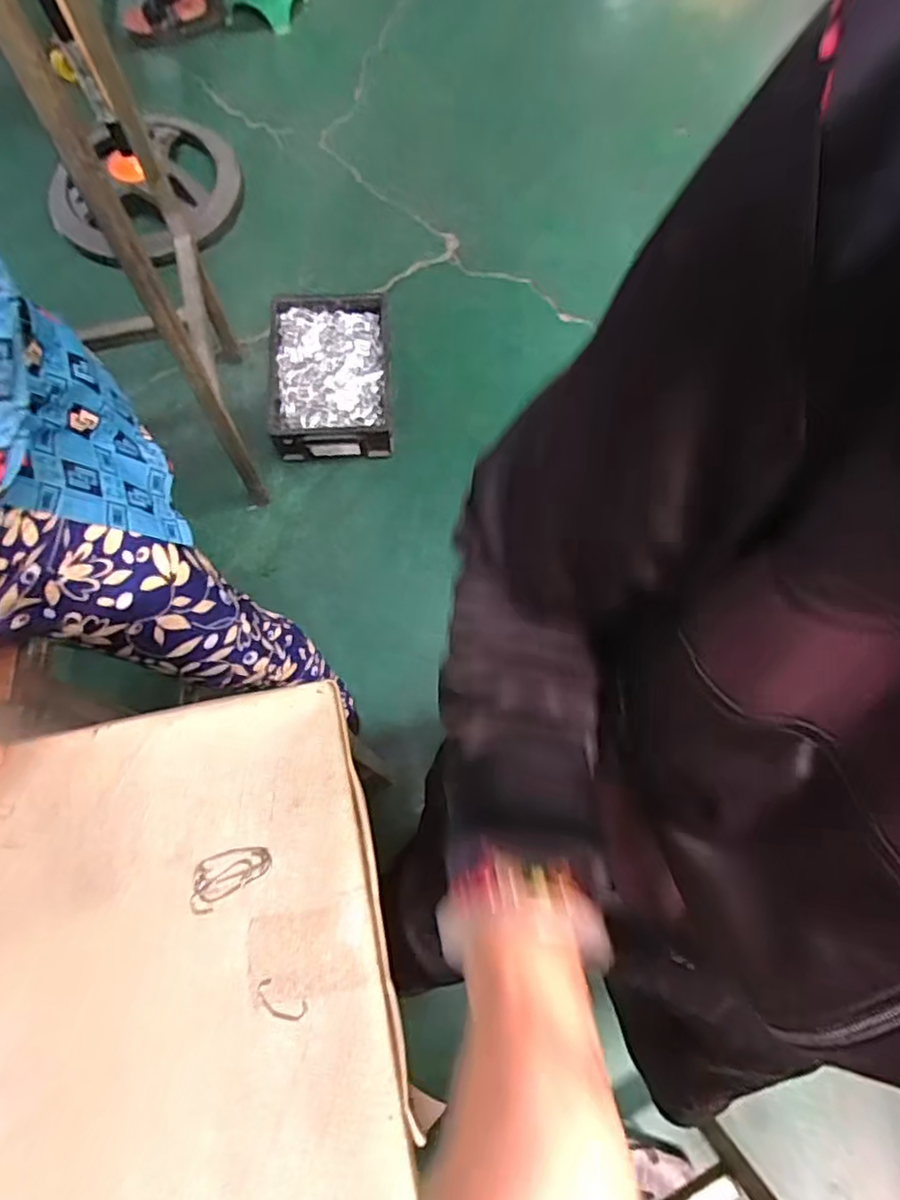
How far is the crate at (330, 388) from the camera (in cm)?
136.1
